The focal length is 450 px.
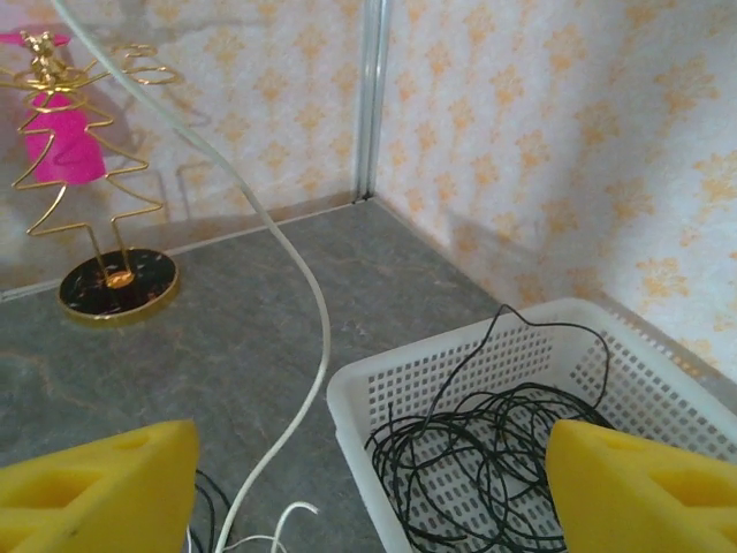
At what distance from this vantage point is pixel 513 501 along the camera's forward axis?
440 millimetres

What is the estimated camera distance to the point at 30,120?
54.8 cm

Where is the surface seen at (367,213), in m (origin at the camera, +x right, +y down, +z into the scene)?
(-0.010, -0.112, 0.858)

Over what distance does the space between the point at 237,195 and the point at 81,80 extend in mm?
352

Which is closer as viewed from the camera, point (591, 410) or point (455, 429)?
point (455, 429)

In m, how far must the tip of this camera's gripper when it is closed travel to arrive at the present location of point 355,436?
0.304

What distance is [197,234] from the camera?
0.814m

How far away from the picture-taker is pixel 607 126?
1.640ft

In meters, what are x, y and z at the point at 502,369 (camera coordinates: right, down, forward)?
(0.152, 0.113, 0.527)

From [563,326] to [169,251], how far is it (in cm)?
60.5

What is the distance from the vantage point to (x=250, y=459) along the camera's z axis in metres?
0.464

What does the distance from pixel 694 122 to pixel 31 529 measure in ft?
1.777

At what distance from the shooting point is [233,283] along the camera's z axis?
26.51 inches

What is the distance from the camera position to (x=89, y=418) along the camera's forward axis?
0.486 metres

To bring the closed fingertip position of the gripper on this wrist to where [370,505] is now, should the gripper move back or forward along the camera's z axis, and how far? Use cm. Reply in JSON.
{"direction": "forward", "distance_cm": 24.2}

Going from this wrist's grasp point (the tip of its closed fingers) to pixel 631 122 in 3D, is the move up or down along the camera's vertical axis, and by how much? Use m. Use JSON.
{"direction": "up", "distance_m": 0.195}

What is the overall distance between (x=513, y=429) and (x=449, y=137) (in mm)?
447

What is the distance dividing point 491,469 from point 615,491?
43.9 cm

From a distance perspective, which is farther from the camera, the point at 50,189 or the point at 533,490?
the point at 50,189

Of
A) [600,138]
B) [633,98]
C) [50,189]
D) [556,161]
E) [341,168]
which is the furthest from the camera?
[341,168]

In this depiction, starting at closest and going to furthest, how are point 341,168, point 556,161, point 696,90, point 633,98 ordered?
point 696,90
point 633,98
point 556,161
point 341,168

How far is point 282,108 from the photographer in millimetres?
771

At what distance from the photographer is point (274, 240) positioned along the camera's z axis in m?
0.770

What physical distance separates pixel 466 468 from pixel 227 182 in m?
0.604

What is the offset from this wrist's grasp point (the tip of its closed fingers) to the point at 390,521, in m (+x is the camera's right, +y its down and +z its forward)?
(0.013, 0.146, 0.232)

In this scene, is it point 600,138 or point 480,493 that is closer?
point 480,493

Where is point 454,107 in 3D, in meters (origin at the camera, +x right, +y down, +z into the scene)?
(0.125, -0.254, 0.690)
